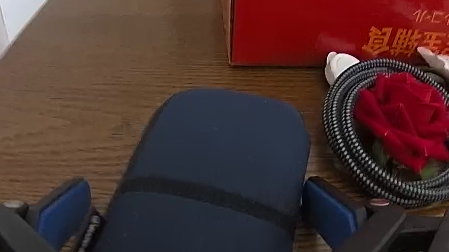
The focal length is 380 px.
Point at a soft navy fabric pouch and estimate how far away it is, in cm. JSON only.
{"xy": [216, 173], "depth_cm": 13.3}
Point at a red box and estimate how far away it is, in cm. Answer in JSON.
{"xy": [328, 16], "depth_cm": 21.1}
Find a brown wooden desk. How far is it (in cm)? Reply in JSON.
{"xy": [109, 56], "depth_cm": 25.3}
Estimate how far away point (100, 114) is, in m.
0.205
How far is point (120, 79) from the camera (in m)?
0.232
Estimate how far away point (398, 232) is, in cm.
8.2
